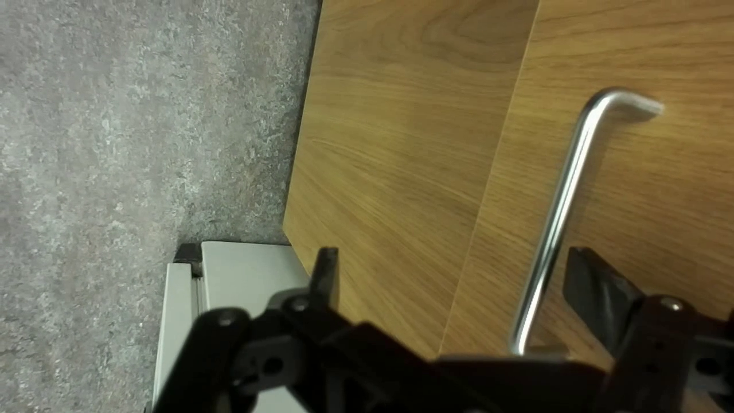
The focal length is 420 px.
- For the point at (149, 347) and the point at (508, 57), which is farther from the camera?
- The farther one is the point at (149, 347).
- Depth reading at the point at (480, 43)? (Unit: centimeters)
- About 30.2 centimetres from the camera.
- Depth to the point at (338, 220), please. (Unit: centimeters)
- About 53.7 centimetres from the camera.
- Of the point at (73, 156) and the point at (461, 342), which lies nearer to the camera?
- The point at (461, 342), I think.
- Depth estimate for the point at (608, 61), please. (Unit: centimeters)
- 16.9 centimetres, roughly.
